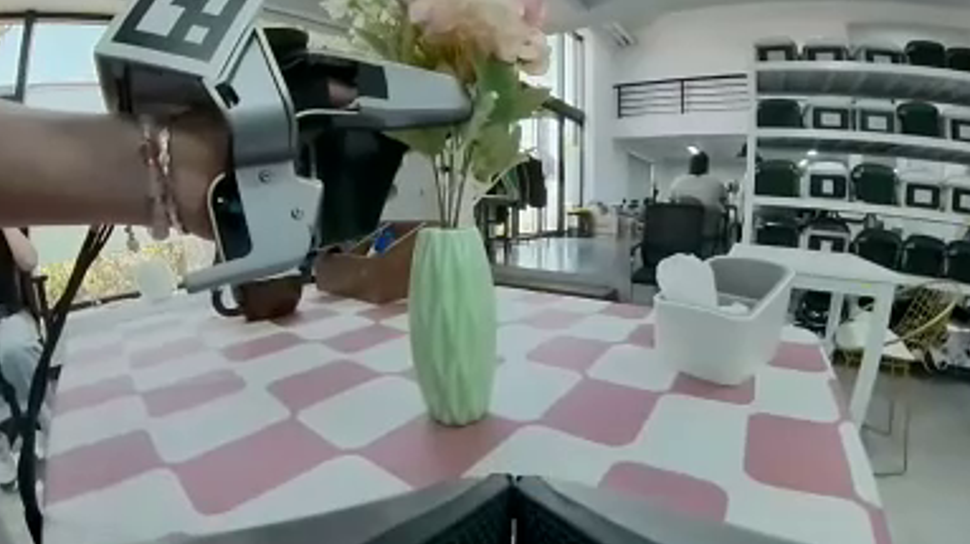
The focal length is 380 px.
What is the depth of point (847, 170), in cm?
182.0
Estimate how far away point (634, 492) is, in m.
0.174
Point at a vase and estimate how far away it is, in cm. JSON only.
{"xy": [452, 322], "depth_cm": 21.5}
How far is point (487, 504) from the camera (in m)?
0.087
